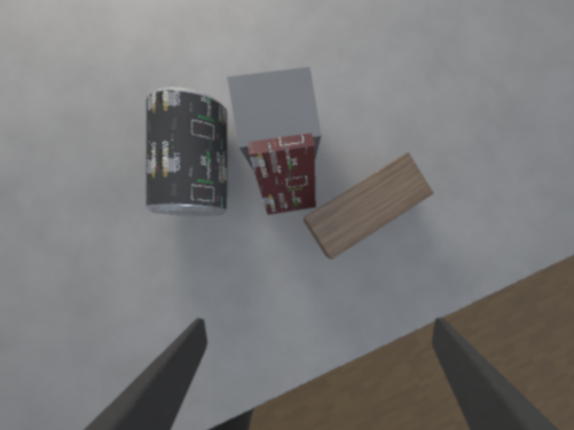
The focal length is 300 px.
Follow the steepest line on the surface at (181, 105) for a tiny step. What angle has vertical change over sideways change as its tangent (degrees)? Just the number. 10
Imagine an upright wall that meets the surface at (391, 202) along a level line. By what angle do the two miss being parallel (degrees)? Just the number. 90
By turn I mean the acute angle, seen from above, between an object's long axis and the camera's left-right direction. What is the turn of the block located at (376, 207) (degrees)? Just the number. 32
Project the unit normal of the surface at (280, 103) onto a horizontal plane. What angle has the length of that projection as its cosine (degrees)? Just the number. 90
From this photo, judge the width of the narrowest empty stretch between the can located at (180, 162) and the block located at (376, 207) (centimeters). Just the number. 8
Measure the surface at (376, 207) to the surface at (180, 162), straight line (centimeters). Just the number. 19
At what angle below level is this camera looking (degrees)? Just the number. 85
